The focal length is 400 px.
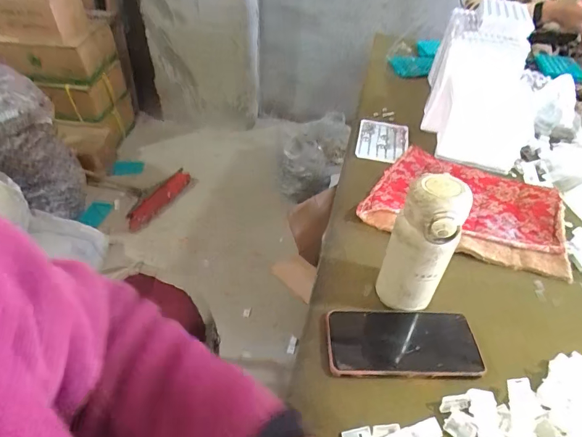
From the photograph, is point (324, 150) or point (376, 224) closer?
point (376, 224)

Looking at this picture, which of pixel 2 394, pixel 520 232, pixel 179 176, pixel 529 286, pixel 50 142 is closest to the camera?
pixel 2 394

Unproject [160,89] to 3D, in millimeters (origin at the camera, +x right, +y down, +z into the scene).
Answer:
(-713, -707, 2178)

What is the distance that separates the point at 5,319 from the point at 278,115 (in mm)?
2260

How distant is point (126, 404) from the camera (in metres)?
0.283

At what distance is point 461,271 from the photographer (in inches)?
21.13

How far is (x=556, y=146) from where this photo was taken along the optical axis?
2.514 feet

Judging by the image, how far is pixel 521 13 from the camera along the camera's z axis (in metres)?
0.755

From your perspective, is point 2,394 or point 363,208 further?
point 363,208

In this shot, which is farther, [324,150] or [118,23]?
[118,23]

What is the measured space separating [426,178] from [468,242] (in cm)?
21.2

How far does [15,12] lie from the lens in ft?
5.600

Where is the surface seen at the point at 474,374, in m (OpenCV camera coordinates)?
(0.194, 0.165, 0.429)

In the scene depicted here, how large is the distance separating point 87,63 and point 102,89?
0.153 m

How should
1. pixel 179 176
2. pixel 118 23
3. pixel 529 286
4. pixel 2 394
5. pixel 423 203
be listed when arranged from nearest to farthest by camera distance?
pixel 2 394, pixel 423 203, pixel 529 286, pixel 179 176, pixel 118 23

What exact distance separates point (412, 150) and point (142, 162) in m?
1.616

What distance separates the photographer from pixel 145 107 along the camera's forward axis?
2.432 m

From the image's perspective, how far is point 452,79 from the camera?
0.712 meters

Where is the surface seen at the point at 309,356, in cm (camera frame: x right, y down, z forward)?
(2.0, 14.9, 43.7)

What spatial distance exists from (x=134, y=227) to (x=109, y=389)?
1.426 meters

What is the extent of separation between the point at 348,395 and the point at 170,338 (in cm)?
20.5

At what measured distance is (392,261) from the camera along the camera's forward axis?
0.446 metres

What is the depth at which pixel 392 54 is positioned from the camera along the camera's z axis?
1.004 meters
